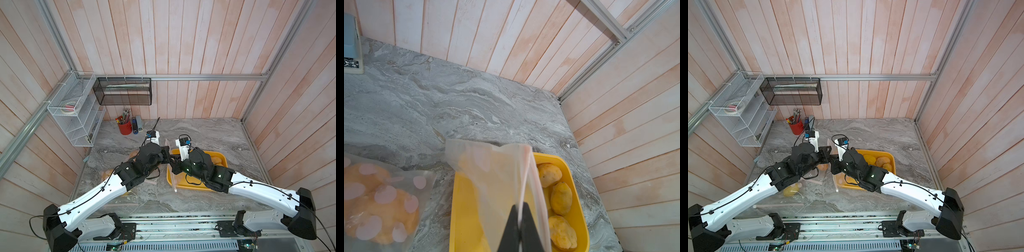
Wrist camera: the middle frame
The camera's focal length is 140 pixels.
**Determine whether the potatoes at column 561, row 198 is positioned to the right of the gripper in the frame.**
yep

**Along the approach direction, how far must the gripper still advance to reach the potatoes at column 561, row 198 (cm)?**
~21.4 cm

